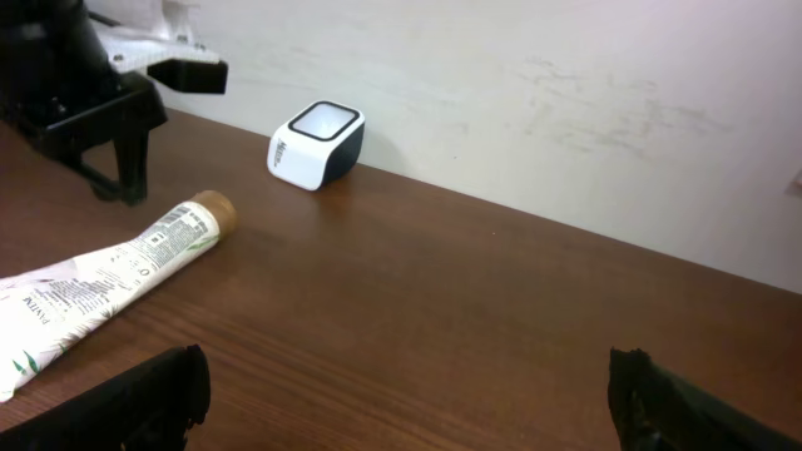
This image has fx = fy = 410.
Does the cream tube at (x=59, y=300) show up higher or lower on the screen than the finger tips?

Higher.

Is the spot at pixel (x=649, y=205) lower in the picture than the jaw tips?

No.

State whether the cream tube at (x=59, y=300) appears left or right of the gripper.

Left.

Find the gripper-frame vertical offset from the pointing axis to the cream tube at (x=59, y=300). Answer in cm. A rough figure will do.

9 cm down.

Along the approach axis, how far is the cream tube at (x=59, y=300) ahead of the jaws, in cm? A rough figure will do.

Roughly 15 cm.

